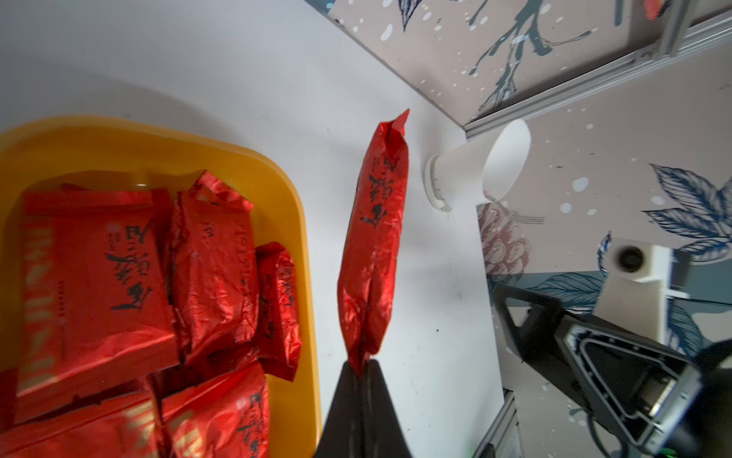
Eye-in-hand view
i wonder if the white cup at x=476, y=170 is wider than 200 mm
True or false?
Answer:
False
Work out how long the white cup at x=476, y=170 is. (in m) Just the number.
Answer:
0.207
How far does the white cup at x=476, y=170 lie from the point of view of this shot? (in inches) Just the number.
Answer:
17.7
